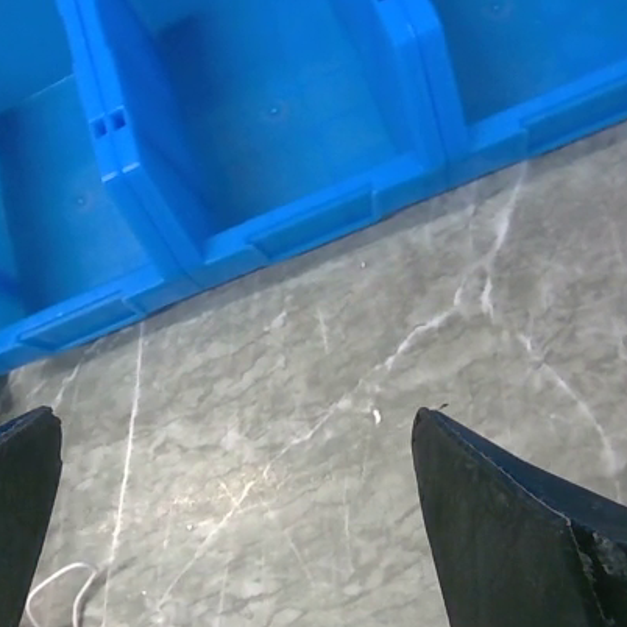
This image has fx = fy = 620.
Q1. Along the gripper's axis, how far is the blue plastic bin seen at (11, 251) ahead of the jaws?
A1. 10.0 inches

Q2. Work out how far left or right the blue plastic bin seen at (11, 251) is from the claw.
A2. 6.9 inches to the left

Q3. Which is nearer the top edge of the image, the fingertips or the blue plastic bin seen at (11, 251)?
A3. the blue plastic bin seen at (11, 251)

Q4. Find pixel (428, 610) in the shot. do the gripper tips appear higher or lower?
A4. higher

